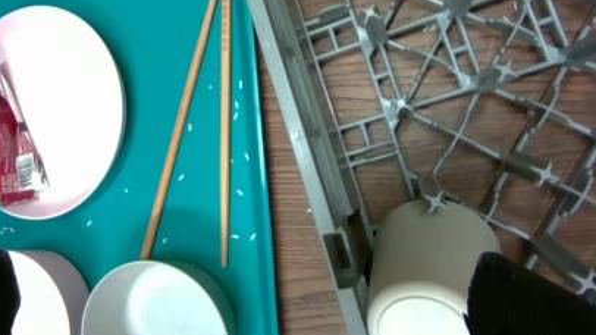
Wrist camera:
Want the red wrapper farther from the image centre? Push it from which side, left or right? Answer: right
When shrinking the frame from the right edge only, which survives the crop longest, the white cup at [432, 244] or the red wrapper? Answer: the red wrapper
If the camera faces along -z, as in OpenGL, which would have the larger z coordinate, the red wrapper or the white cup? Answer: the white cup
Which direction, right or left, would you tug the pale plate at [41, 38] to get it farther from the middle of the image? Answer: left
By the rule that equal-sized things look smaller with distance, which of two equal-sized objects at these positions would seem smallest, the red wrapper or the white cup? Answer: the red wrapper
